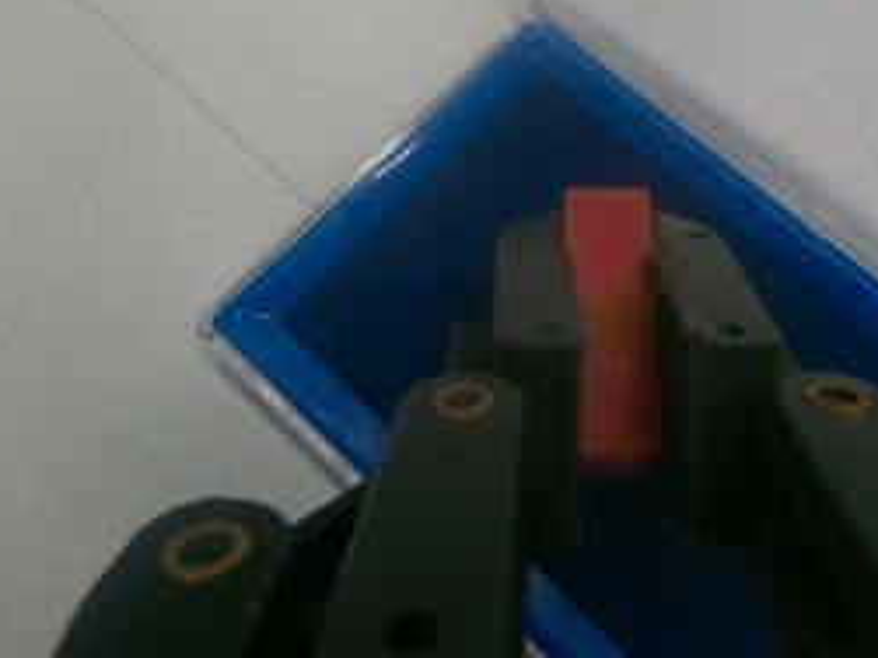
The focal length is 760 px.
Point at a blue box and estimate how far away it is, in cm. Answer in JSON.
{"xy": [390, 239], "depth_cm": 13.2}
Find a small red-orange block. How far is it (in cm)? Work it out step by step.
Location: (610, 327)
Edges: (607, 189), (617, 469)
Size in pixels = √((617 - 607)² + (469 - 189)²) = 280 px
Physical size ≈ 3.6 cm
Distance = focal length · physical size / size in pixels = 760 · 3.6 / 280 = 9.8 cm
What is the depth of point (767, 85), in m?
0.164
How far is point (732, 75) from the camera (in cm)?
16.4
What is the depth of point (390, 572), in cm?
5.1
